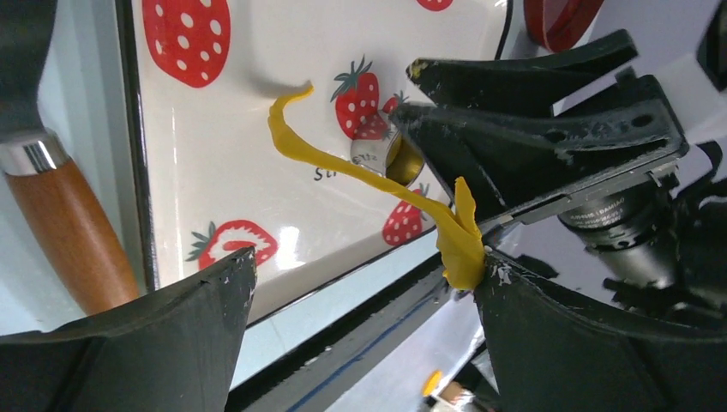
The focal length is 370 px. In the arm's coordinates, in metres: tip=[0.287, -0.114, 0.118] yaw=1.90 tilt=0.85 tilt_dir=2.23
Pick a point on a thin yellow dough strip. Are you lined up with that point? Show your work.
Thin yellow dough strip: pixel (459, 245)
Spot straight below the gripper: (224, 165)
Offset right in the image ≈ 0.015 m
Offset up in the image ≈ 0.015 m, after correcting for the viewing angle (in raw pixels, the point is below the landing spot)
Image right, in the arm's axes = (cos(yaw), sin(yaw)) = (cos(1.90), sin(1.90)) = (-0.323, 0.946)
Image up, in the arm's axes = (-sin(yaw), cos(yaw)) = (-0.946, -0.323)
Move = offset right × image right + offset up × image up = 0.015 × (-0.323, 0.946) + 0.015 × (-0.946, -0.323) = (-0.019, 0.009) m
Goal = tip + move = (0.287, -0.114) + (-0.019, 0.009) = (0.268, -0.105) m
Distance to move = √((-0.019)² + 0.009²) = 0.021 m
Lined up (within 0.02 m)? 0.021 ≥ 0.02, so no
